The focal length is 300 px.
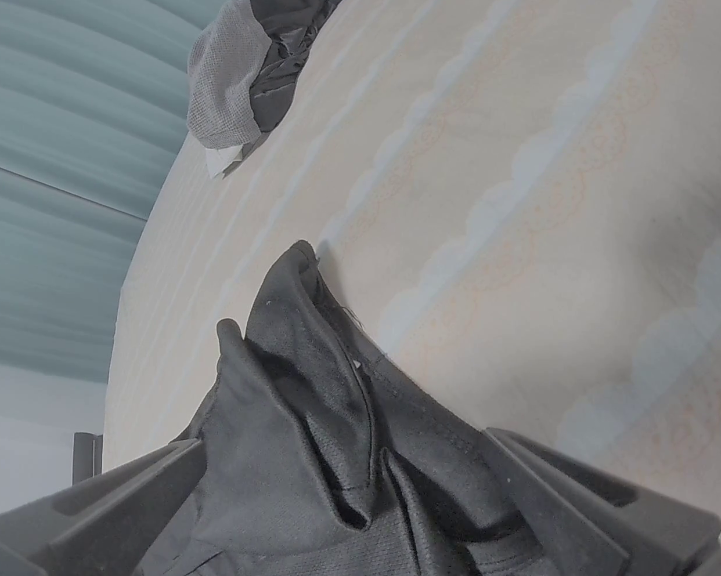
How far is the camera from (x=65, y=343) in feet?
5.080

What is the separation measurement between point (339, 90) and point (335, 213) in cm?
12.3

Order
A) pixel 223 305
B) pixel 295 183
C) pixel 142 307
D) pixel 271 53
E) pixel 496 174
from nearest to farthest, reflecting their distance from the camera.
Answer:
pixel 496 174, pixel 295 183, pixel 223 305, pixel 271 53, pixel 142 307

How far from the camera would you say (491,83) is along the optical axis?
0.124 meters

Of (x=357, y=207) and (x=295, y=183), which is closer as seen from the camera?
(x=357, y=207)

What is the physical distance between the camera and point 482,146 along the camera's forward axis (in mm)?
121

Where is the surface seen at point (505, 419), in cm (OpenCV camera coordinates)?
(4.7, 4.2, 8.7)

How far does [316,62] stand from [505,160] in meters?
0.277

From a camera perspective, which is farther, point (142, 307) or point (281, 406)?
point (142, 307)

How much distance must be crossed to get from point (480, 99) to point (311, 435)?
0.170m

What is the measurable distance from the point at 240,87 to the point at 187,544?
42.6 centimetres

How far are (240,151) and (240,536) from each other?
358mm

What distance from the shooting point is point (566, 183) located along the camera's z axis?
0.093m

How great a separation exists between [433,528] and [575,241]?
0.339 ft

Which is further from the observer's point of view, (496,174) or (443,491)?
(496,174)

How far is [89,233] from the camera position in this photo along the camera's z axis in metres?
1.253

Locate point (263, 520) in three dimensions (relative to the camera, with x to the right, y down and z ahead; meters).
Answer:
(-0.043, 0.108, 0.113)

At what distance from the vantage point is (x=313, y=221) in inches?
7.52

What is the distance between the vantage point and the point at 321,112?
228mm

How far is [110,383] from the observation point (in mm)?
841

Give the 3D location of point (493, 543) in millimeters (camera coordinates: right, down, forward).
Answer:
(41, 74, 68)

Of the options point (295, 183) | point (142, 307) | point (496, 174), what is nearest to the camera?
point (496, 174)

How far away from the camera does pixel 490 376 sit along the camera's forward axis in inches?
3.75
